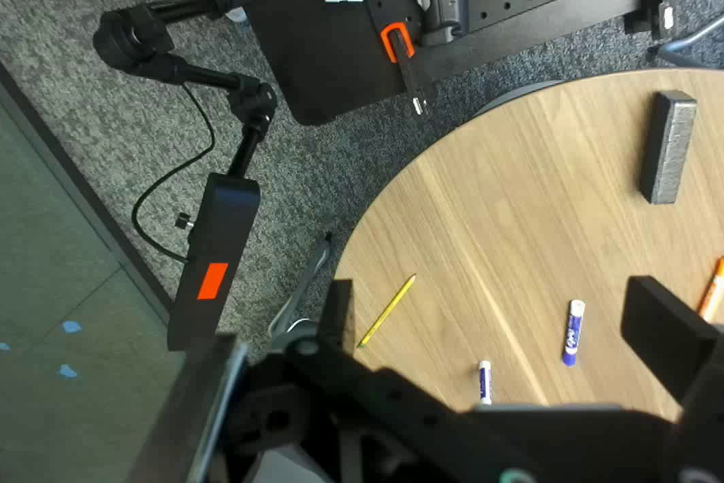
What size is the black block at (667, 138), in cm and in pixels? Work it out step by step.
True size ≈ 13.7 cm
Endpoints: (654, 203), (677, 90)
Size in the image = √((677 - 654)² + (203 - 90)²) = 115 px
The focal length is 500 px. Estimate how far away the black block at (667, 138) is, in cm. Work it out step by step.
Depth = focal length × true size / size in the image = 500 × 13.7 / 115 = 59.6 cm
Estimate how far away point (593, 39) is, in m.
1.261
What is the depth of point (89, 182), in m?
1.653
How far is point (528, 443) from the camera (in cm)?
8.5
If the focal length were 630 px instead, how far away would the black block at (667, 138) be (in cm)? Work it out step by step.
Depth = focal length × true size / size in the image = 630 × 13.7 / 115 = 75.1 cm
